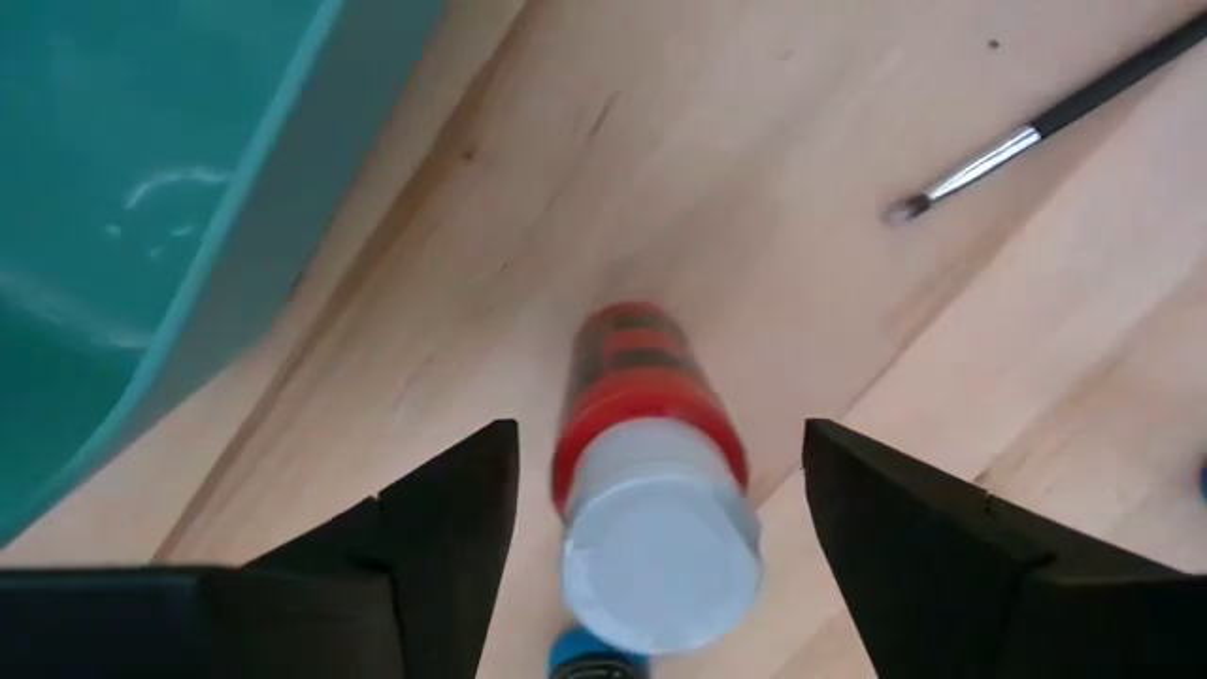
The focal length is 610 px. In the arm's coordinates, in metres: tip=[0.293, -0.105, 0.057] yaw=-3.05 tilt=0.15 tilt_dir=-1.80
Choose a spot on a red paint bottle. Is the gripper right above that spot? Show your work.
Red paint bottle: at (647, 495)
Going straight down, the gripper lands at: (665, 451)
Offset right in the image: about -0.007 m
Offset up in the image: about 0.006 m (measured parallel to the ground, though from here the point appears below the landing spot)
Image right, in the arm's axes = (cos(yaw), sin(yaw)) = (cos(-3.05), sin(-3.05)) = (-0.996, -0.091)
Image up, in the arm's axes = (-sin(yaw), cos(yaw)) = (0.091, -0.996)
Move = offset right * image right + offset up * image up = -0.007 * (-0.996, -0.091) + 0.006 * (0.091, -0.996) = (0.008, -0.005) m
Target = tip + move = (0.293, -0.105) + (0.008, -0.005) = (0.301, -0.110) m
Length of the move = sqrt(0.008^2 + (-0.005)^2) = 0.009 m
Lined up (within 0.02 m)? 0.009 < 0.02, so yes
